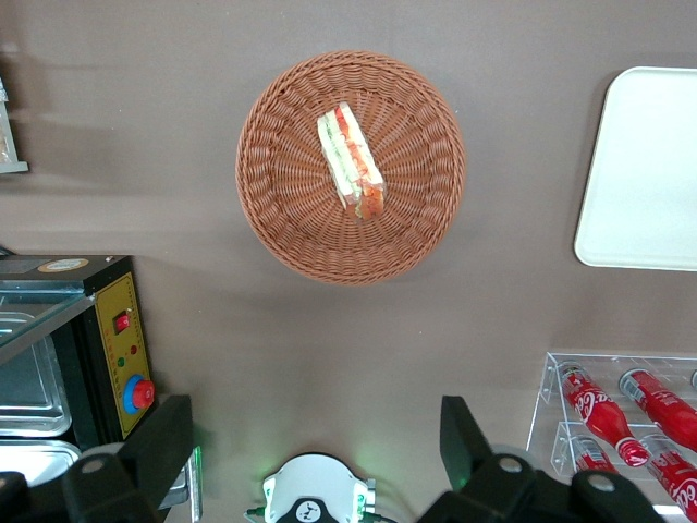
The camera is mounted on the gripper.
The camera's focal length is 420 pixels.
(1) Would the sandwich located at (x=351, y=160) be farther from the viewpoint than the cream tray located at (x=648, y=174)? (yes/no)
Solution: no
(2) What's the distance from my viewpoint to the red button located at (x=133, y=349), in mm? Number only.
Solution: 640
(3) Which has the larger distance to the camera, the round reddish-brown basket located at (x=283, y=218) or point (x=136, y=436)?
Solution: round reddish-brown basket located at (x=283, y=218)
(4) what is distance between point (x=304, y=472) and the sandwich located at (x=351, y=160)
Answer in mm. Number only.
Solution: 518
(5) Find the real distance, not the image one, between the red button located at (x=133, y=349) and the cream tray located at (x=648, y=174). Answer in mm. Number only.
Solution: 783
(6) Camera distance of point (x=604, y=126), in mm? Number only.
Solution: 556
